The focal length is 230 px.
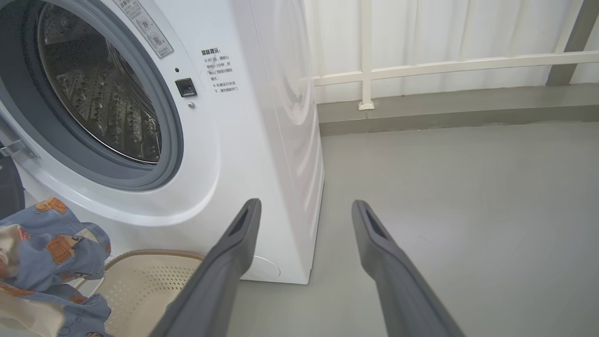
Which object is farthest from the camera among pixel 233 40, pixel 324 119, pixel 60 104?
pixel 324 119

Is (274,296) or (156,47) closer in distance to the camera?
(156,47)

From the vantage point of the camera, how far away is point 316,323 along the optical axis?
0.458 m

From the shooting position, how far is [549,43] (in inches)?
33.22

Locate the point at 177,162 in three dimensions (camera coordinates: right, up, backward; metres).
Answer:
(-0.198, 0.007, -0.377)

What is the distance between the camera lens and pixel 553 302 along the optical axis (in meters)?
0.400

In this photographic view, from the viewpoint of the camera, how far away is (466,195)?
66.1 centimetres

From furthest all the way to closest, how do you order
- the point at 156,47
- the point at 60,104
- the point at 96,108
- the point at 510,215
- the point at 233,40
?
the point at 510,215 → the point at 96,108 → the point at 60,104 → the point at 156,47 → the point at 233,40

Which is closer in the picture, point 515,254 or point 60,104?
point 60,104

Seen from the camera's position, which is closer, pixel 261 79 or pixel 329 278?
pixel 261 79

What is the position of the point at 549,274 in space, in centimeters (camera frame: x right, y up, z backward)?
(50.5, -21.8, -44.2)

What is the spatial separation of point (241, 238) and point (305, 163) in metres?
0.432

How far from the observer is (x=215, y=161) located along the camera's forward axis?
0.343 metres

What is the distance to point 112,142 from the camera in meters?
0.483

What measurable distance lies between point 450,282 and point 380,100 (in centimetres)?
91.0

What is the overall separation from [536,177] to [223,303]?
37.00 inches

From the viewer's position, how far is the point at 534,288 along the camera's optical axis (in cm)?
42.9

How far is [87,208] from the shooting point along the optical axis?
0.470m

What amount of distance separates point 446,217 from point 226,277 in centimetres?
68.5

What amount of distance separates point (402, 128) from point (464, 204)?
0.477m

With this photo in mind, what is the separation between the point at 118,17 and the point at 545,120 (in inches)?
52.74

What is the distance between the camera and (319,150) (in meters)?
0.718

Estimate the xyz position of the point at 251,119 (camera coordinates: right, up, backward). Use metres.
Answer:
(-0.059, 0.059, -0.287)
